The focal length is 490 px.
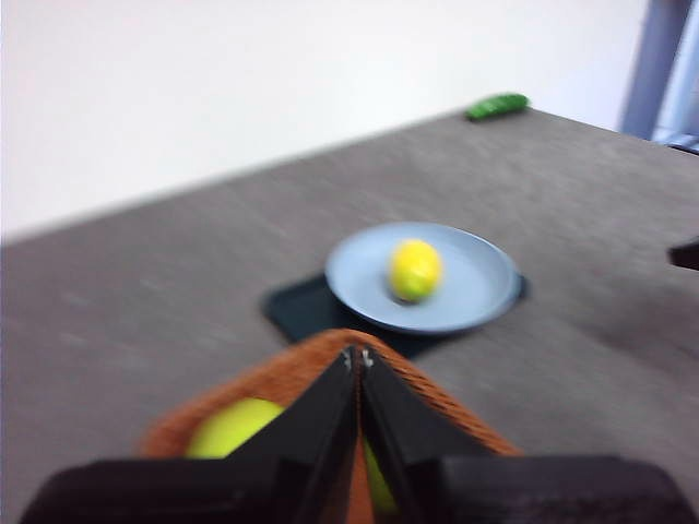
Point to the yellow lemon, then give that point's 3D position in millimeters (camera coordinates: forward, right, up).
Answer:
(415,270), at (513, 60, -8)

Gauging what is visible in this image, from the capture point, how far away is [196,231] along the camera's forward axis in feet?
2.33

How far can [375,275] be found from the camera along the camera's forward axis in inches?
23.19

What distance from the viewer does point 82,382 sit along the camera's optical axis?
46.8 cm

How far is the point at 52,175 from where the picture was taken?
701 millimetres

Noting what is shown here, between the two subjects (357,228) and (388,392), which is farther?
(357,228)

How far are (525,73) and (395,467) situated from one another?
1.26 m

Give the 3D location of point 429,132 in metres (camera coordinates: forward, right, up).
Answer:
(1.028, 0.149, 0.270)

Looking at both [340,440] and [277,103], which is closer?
[340,440]

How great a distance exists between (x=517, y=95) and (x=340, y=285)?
760 mm

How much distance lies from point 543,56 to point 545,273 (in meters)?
0.80

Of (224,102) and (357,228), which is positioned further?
(224,102)

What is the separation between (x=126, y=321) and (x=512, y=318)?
41.7 centimetres

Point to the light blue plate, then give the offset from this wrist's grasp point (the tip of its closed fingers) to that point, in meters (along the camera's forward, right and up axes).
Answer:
(481, 286), offset (0.424, 0.139, 0.000)

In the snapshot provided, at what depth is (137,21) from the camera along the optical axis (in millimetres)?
683

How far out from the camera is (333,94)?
0.91 metres

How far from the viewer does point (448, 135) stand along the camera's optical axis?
3.299 feet

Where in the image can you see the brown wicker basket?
(431, 399)

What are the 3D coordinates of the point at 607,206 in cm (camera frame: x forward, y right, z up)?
(73.3, 36.8, 8.2)

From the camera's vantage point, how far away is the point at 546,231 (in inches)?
26.81
